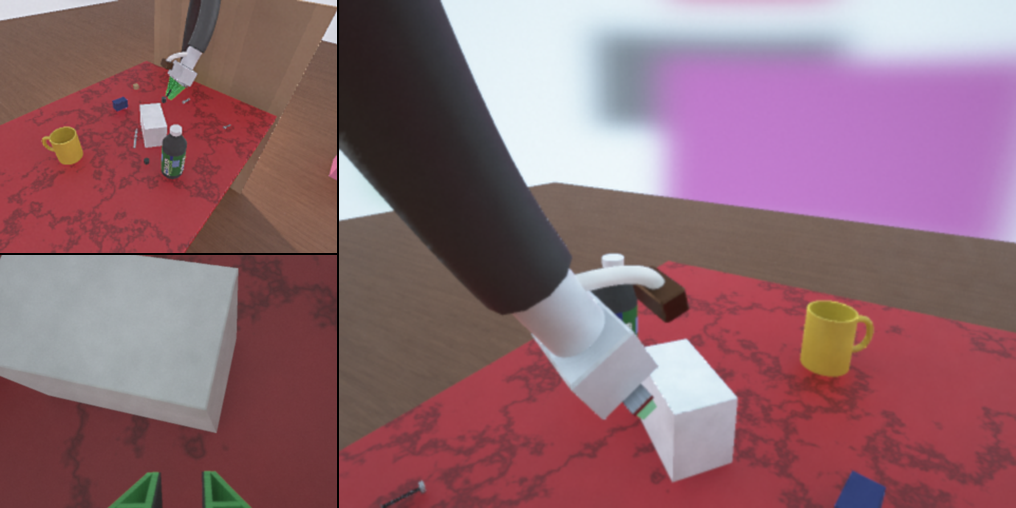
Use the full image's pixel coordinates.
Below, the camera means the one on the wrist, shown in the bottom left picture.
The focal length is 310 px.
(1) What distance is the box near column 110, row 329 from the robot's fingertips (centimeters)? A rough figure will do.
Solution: 8
